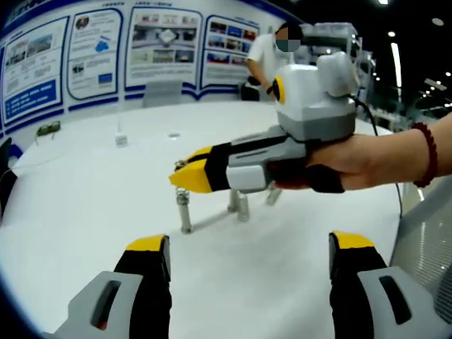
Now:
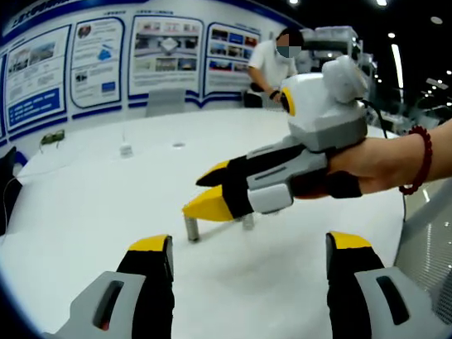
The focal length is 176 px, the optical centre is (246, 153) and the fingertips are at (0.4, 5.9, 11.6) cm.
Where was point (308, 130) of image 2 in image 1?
[295, 119]
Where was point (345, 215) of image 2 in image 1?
[336, 211]
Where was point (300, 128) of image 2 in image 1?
[287, 117]
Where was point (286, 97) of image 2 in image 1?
[277, 86]
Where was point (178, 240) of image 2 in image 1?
[172, 231]
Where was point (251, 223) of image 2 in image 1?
[247, 215]
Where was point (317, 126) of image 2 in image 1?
[304, 115]
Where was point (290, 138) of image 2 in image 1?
[277, 128]
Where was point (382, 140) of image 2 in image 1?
[370, 137]
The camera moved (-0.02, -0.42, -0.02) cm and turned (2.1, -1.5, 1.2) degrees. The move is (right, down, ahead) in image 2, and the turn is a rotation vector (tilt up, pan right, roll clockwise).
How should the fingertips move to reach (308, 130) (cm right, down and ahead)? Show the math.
Match in image 1: (295, 119)
Lens distortion: small
Corrected for the turn = (295, 119) rotated by (-2.1, 1.5, -1.2) degrees = (299, 124)
Disparity in x = 299 - 308 = -9 px, too small to triangulate
Estimated depth ≈ 12.9 cm
Right of the camera ≈ 4.8 cm
Down from the camera ≈ -1.8 cm
From the fingertips = (right, down, depth) - fingertips = (4.8, -1.8, 12.9) - (0.4, 5.9, 11.6) = (4.4, -7.7, 1.3) cm
Between the fingers? no
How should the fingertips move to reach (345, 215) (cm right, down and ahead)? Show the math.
Match in image 1: (336, 211)
Lens distortion: too large to triangulate
Estimated depth ≈ 26.7 cm
Right of the camera ≈ 18.0 cm
Down from the camera ≈ 11.1 cm
From the fingertips = (right, down, depth) - fingertips = (18.0, 11.1, 26.7) - (0.4, 5.9, 11.6) = (17.6, 5.2, 15.1) cm
Between the fingers? no
